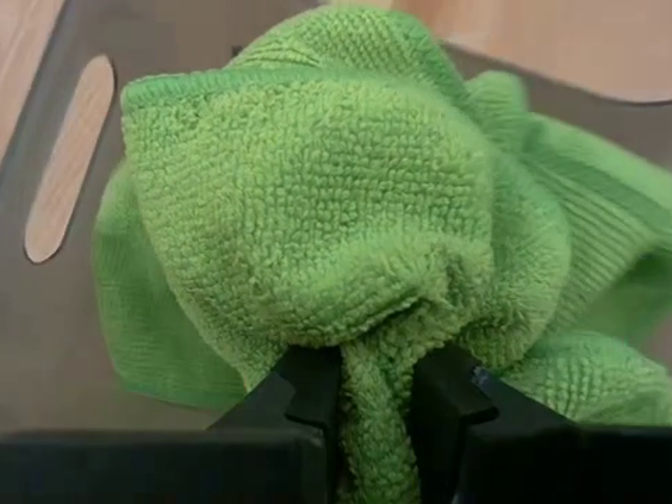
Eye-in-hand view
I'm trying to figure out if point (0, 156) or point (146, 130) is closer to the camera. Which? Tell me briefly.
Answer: Looking at point (0, 156) and point (146, 130), the camera sits closer to point (146, 130).
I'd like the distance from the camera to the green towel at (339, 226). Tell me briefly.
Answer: Along the camera's viewing axis, the green towel at (339, 226) is 84 mm out.
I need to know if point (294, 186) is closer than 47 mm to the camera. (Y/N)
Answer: N
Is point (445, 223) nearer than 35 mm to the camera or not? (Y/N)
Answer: N
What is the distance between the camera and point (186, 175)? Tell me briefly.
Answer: The depth of point (186, 175) is 91 mm.
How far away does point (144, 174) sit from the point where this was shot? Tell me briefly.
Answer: Looking through the camera, point (144, 174) is about 96 mm away.
